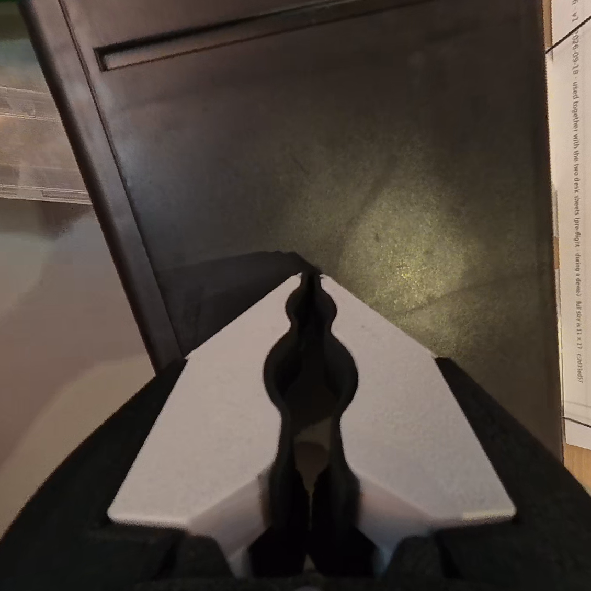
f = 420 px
Depth reading at pixel (105, 256) (meters)? A rough figure will do. 0.36 m.
what's the real distance pixel (570, 284) to pixel (105, 256)
Answer in meters. A rough figure will do. 0.34 m.
distance from camera to pixel (318, 162) (meters)? A rough figure will do. 0.14 m.
How far back from the lens is pixel (391, 188) (meters)? A rough figure will do. 0.15 m.
Pixel (570, 284) or pixel (268, 322): which one is nearer the camera? Pixel (268, 322).
Who's closer to the camera, pixel (452, 332) or pixel (133, 384)? Pixel (452, 332).
need distance pixel (318, 162) to pixel (452, 332)
Answer in meters. A rough figure will do. 0.08 m.
